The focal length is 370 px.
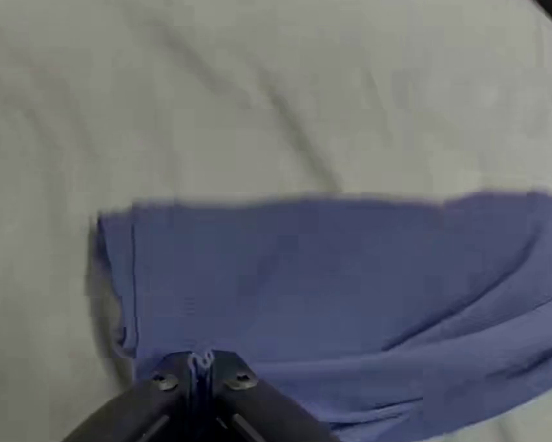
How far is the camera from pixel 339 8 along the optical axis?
12.25 inches

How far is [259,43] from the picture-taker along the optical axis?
0.241 metres

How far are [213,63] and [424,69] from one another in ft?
0.668

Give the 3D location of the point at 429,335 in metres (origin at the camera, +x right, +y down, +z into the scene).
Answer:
(0.074, 0.054, 0.163)

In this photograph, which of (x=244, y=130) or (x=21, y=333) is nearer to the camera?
(x=21, y=333)

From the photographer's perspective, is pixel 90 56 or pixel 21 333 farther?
pixel 90 56

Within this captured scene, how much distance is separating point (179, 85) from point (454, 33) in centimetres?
37.1

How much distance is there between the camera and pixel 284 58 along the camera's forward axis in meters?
0.242

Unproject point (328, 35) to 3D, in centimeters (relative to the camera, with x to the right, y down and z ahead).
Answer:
(4.8, -14.9, 27.8)

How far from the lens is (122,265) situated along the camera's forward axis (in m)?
0.136

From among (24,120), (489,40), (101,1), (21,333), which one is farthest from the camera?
(489,40)

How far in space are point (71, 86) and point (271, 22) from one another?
0.164 m

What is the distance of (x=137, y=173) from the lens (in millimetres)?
164

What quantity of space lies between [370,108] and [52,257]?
0.218 meters

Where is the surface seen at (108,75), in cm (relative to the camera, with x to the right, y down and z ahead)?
(-9.4, -8.3, 18.4)

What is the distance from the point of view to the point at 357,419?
0.140 m

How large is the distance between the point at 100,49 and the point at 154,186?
105 mm

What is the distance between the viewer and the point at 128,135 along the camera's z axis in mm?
171

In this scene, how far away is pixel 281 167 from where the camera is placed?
196mm

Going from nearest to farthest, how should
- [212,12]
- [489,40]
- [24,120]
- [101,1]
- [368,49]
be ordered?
[24,120] → [101,1] → [212,12] → [368,49] → [489,40]

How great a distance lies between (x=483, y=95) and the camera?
0.332m

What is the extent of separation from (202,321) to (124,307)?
0.031 m

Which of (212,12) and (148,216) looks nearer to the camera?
(148,216)
